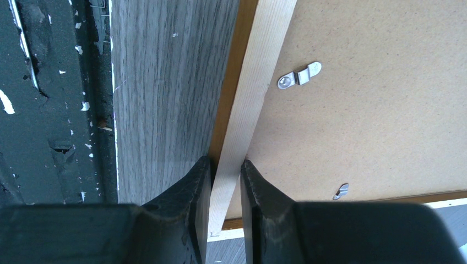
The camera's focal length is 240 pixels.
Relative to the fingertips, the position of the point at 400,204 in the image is lower.
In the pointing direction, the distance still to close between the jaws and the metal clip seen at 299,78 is 1.7 cm.
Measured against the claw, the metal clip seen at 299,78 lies right.
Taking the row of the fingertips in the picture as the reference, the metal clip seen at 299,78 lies above it.
